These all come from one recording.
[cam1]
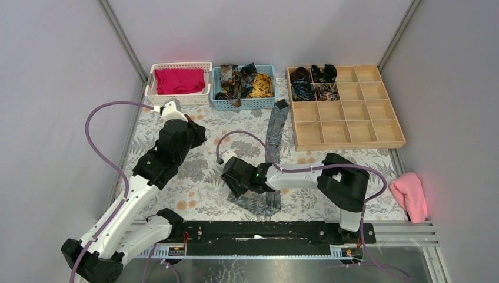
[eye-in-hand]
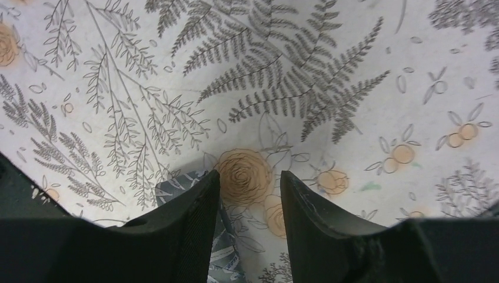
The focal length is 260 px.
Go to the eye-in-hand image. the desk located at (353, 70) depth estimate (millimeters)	142
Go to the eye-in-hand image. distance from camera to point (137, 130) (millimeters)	163
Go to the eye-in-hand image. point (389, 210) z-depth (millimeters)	160
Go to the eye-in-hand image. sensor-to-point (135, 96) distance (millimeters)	157
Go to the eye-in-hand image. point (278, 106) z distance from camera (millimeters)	151
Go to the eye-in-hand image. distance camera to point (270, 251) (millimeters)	175
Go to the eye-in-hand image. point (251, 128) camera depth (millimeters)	156
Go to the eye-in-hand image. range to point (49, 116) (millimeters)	166
